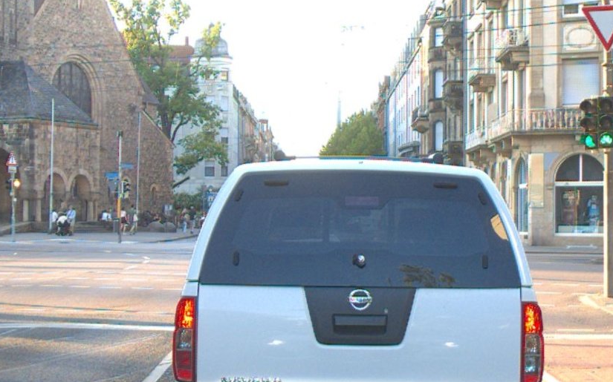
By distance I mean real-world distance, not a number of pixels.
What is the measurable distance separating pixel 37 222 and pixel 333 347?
71747mm

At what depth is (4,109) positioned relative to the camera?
77.5 metres

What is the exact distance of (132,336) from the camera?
1384 centimetres

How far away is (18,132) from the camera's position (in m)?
75.7

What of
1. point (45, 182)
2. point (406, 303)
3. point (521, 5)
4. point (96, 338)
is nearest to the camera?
point (406, 303)

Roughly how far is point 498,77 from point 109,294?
4358 centimetres

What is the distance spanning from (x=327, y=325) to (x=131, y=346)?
25.2 feet

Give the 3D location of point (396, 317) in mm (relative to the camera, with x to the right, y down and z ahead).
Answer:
(408, 546, 5428)

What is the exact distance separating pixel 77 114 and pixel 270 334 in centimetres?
7664

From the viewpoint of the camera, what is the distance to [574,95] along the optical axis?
50523 mm

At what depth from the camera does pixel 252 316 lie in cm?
549

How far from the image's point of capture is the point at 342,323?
5440 mm

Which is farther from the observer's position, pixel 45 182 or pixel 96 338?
pixel 45 182

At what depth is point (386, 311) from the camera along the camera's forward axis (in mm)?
5450

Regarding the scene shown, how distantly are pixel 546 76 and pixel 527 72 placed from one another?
1.53 metres

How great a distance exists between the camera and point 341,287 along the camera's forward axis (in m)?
5.46

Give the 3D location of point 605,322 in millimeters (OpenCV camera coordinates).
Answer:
(3933, 1648, 15537)

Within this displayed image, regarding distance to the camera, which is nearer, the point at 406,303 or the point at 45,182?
the point at 406,303

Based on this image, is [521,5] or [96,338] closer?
[96,338]

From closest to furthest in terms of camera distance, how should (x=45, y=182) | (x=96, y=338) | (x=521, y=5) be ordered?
(x=96, y=338), (x=521, y=5), (x=45, y=182)

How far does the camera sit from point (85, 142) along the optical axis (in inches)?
3150

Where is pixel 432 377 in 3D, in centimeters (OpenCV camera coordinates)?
(57, 81, 543)

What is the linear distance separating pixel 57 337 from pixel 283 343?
28.7ft
